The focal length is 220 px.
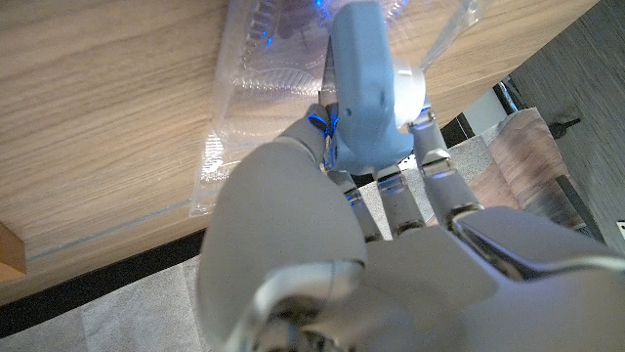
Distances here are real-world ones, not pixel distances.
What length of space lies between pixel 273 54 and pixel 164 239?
1.760 ft

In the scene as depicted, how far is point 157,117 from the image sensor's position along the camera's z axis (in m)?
0.17

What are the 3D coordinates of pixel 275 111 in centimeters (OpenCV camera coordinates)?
(-3.7, -6.8, 21.5)

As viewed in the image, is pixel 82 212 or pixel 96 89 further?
pixel 82 212

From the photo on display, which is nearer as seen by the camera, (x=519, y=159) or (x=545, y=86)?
(x=519, y=159)

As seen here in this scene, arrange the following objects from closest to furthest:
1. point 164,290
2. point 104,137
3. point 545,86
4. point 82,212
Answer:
point 104,137 → point 82,212 → point 164,290 → point 545,86

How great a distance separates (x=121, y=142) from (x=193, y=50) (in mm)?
105

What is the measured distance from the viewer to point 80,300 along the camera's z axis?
0.52m

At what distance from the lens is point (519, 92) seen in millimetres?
1368

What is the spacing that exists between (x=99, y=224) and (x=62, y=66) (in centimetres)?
28.0

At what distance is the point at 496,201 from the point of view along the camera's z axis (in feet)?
1.81

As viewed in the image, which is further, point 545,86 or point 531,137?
point 545,86

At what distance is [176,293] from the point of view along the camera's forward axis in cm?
51.2

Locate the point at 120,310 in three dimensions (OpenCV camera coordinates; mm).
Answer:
(-447, 263, 502)

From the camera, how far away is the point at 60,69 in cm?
11.2

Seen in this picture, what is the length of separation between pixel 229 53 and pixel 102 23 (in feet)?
0.19

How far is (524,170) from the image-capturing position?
60.4 cm

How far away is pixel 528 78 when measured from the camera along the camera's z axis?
1300 millimetres

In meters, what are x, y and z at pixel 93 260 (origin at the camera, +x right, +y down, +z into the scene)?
(-0.470, 0.144, 0.462)

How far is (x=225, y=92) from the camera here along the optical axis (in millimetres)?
167

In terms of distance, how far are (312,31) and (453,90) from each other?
11.45 inches

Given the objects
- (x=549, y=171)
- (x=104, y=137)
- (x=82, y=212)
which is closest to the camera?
(x=104, y=137)

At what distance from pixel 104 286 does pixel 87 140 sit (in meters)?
0.57
